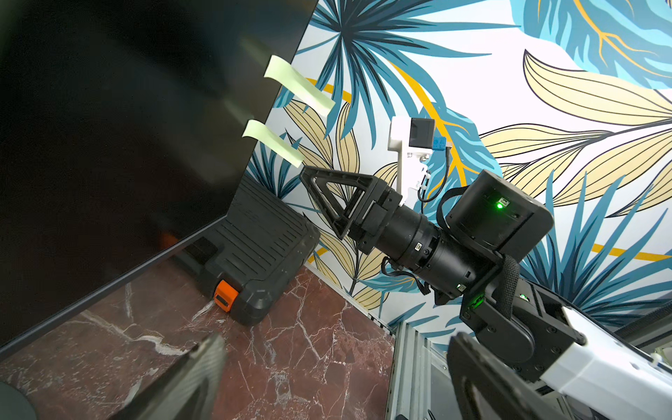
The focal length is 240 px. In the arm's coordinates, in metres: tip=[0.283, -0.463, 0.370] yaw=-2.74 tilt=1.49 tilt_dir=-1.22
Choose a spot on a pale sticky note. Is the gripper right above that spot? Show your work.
Pale sticky note: pixel (281, 72)
Spot straight below the gripper: below the picture
Error right in the picture ≈ -0.081 m
Error up in the picture ≈ 0.197 m
Picture right, in the arm's axes = (cos(yaw), sin(yaw)) = (cos(-2.74), sin(-2.74)) = (-0.920, -0.391)
Picture up, in the arm's axes = (-sin(yaw), cos(yaw)) = (0.391, -0.920)
Move = error right * picture right + error up * picture up = -0.081 * (-0.920, -0.391) + 0.197 * (0.391, -0.920) = (0.152, -0.150) m
Target = tip + move = (0.283, -0.463) + (0.152, -0.150) = (0.435, -0.613) m
Length of the move = sqrt(0.152^2 + (-0.150)^2) = 0.214 m
Lined up (within 0.02 m)? 0.214 >= 0.02, so no
